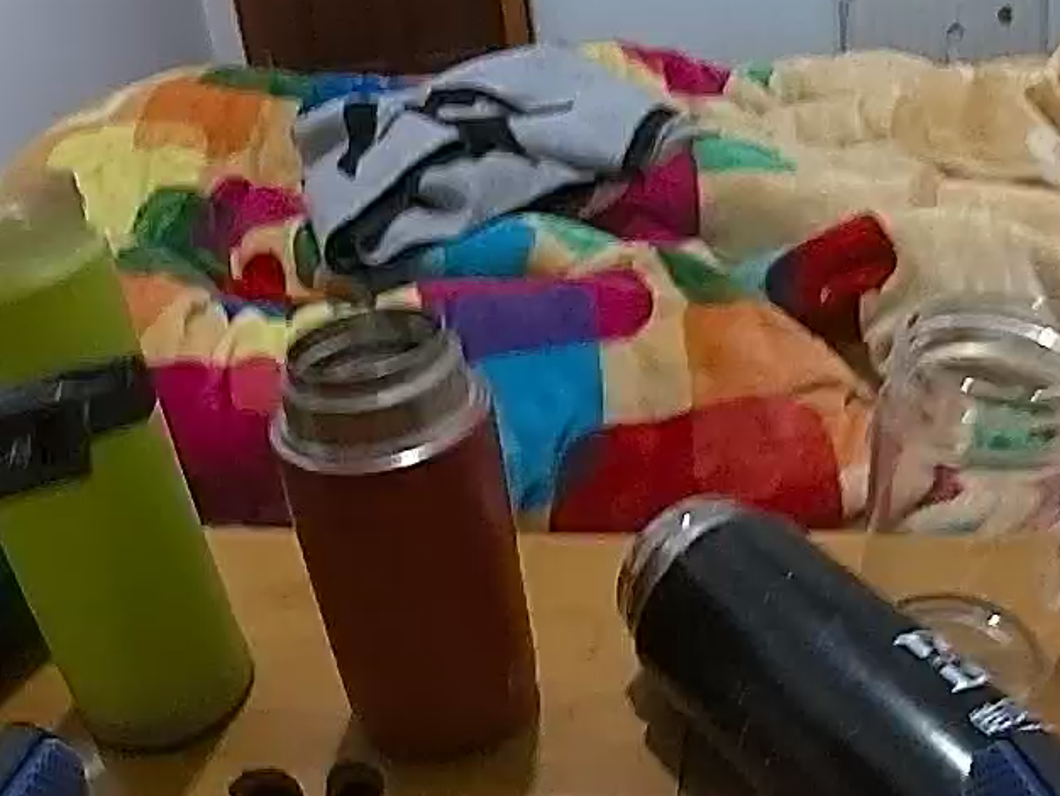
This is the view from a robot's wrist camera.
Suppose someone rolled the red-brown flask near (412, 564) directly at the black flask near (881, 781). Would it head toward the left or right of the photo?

Right

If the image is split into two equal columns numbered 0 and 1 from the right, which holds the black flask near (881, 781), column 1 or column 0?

Column 0

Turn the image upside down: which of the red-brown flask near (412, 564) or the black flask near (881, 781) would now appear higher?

The black flask

